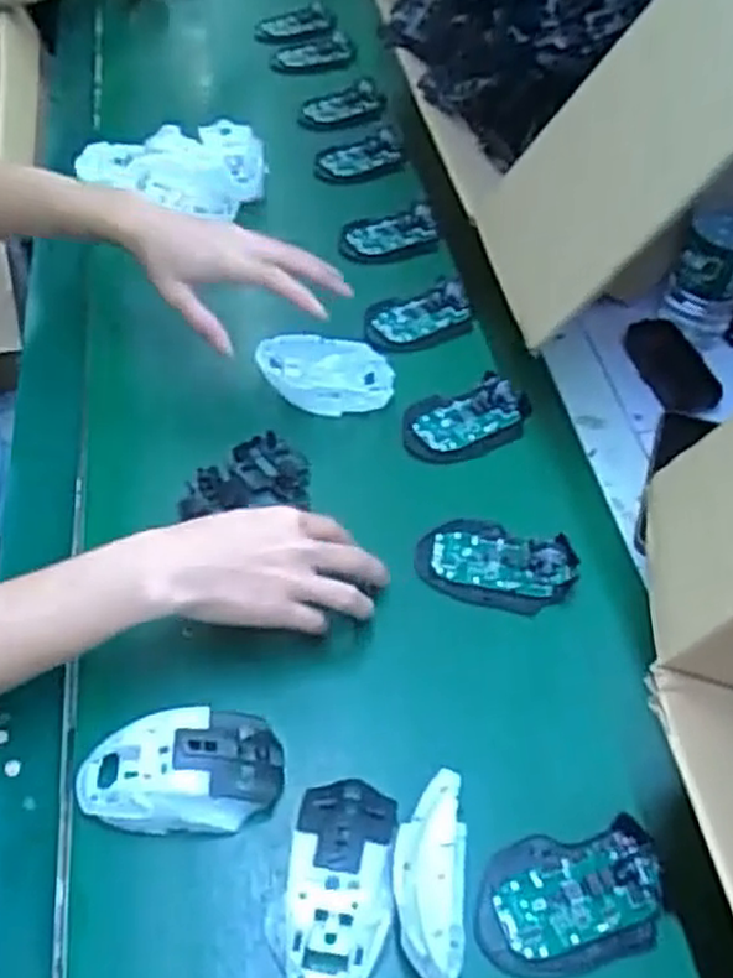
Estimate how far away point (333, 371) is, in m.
0.774
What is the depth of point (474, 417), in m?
0.776
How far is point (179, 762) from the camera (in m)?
0.530
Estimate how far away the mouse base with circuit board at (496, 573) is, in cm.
68.4
